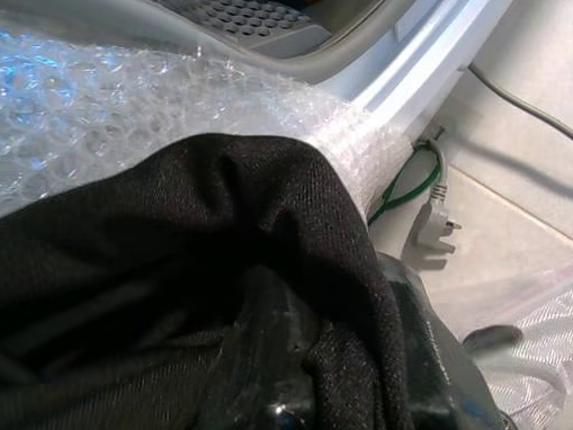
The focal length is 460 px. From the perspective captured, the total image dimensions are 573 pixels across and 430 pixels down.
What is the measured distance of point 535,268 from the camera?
17.15 inches

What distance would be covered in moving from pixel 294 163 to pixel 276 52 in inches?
6.08

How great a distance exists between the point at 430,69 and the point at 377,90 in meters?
0.045

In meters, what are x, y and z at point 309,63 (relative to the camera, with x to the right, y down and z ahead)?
(0.011, -0.078, 0.237)

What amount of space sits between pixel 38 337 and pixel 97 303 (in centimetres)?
1.4

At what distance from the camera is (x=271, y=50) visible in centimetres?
21.1

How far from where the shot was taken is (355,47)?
257 mm

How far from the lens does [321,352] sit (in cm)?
6.1

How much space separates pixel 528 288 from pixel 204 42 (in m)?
0.371

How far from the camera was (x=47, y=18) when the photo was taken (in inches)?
4.75

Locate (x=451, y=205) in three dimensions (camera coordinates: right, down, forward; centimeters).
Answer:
(17.2, -1.0, 47.8)

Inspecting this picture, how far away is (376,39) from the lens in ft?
0.868

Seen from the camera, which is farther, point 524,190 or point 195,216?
point 524,190

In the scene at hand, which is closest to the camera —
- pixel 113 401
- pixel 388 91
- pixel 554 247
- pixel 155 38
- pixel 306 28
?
pixel 113 401

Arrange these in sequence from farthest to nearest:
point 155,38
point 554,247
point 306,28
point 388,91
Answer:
1. point 554,247
2. point 388,91
3. point 306,28
4. point 155,38

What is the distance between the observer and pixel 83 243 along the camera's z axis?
0.081 m

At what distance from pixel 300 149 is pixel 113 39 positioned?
86mm

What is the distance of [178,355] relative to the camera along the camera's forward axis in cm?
8.5

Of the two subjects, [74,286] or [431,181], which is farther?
[431,181]

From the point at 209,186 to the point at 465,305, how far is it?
416mm

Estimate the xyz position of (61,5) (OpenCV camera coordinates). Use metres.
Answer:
(-0.060, -0.056, 0.122)

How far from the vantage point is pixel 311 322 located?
67 millimetres

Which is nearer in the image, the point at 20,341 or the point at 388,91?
the point at 20,341
